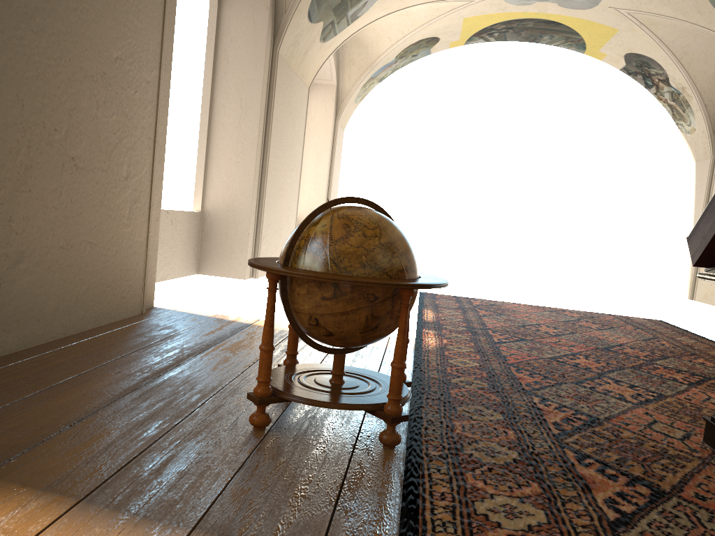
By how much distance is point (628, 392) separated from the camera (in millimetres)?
5555

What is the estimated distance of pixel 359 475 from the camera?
10.4 ft

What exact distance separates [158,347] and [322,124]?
14280 mm

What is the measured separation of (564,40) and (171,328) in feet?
55.9

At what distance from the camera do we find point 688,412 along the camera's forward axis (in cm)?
507

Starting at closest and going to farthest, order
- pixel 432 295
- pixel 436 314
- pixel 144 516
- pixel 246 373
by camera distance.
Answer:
pixel 144 516 → pixel 246 373 → pixel 436 314 → pixel 432 295

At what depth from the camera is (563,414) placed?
4.63 metres

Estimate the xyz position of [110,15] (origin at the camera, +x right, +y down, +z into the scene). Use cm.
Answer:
(-223, -239, 559)

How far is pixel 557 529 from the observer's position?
2.76 m

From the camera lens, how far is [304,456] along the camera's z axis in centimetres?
335

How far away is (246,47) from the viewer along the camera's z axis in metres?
10.9

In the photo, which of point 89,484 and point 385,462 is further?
point 385,462

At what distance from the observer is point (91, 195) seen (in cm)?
563

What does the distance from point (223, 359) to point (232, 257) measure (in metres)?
6.17

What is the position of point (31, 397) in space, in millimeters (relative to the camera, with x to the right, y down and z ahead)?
(-2009, 723, 3819)

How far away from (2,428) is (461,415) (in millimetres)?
2809

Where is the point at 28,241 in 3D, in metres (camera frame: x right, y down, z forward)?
(-2.55, -0.30, 4.80)

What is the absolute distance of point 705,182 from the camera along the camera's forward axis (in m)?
18.2

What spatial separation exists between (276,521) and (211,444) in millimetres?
915

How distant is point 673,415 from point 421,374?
2031mm

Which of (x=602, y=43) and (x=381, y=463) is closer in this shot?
(x=381, y=463)

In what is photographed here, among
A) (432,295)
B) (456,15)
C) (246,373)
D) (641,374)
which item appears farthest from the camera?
(456,15)

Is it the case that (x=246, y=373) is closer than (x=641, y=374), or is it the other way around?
(x=246, y=373)
